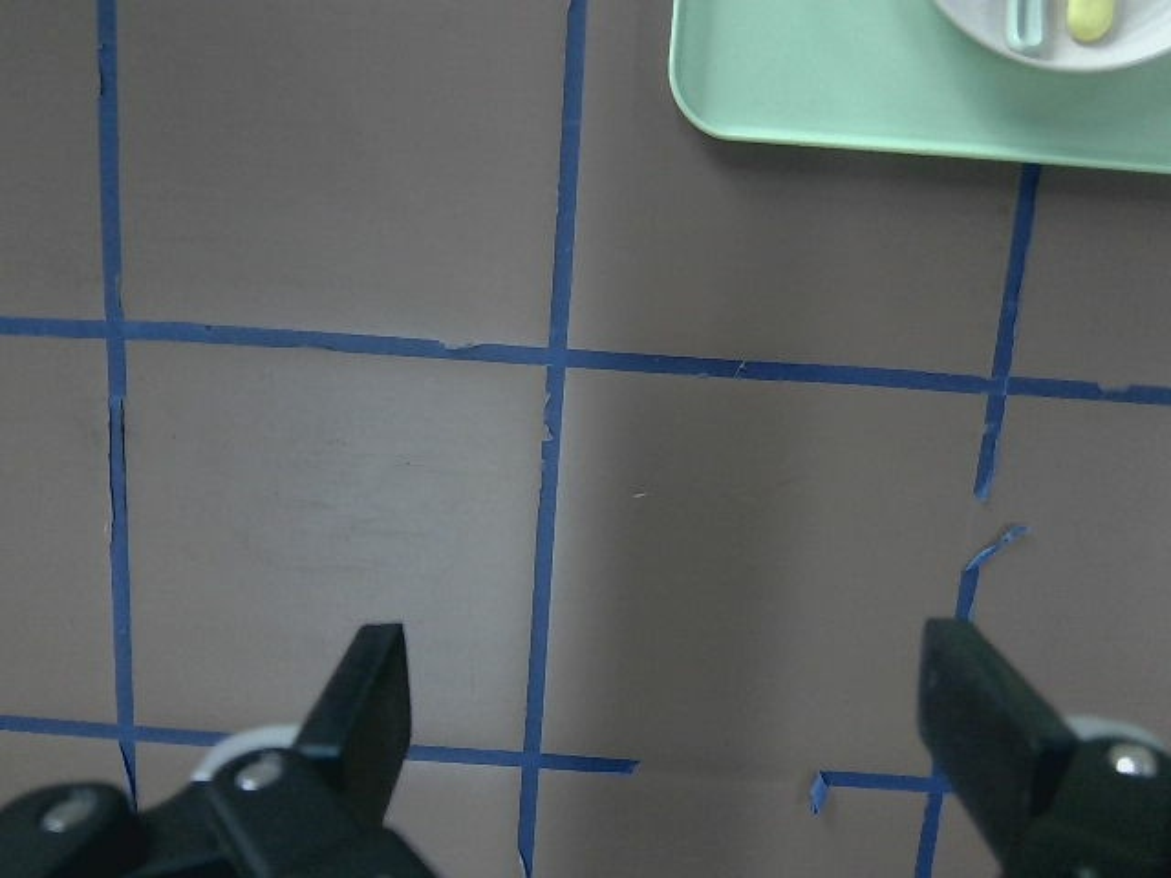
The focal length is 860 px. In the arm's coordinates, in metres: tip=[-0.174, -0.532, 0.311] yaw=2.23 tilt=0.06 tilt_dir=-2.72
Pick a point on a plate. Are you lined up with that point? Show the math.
Plate: pixel (1140, 35)
Where the gripper would land: (626, 424)
Offset right in the image ≈ 0.254 m
Offset up in the image ≈ 0.192 m
Image right, in the arm's axes = (cos(yaw), sin(yaw)) = (cos(2.23), sin(2.23)) = (-0.612, 0.790)
Image up, in the arm's axes = (-sin(yaw), cos(yaw)) = (-0.790, -0.612)
Move = offset right · image right + offset up · image up = 0.254 · (-0.612, 0.790) + 0.192 · (-0.790, -0.612) = (-0.307, 0.083) m
New position = tip + move = (-0.174, -0.532) + (-0.307, 0.083) = (-0.481, -0.449) m
Distance to move = √((-0.307)² + 0.083²) = 0.318 m
Lined up (within 0.02 m)? 0.318 ≥ 0.02, so no
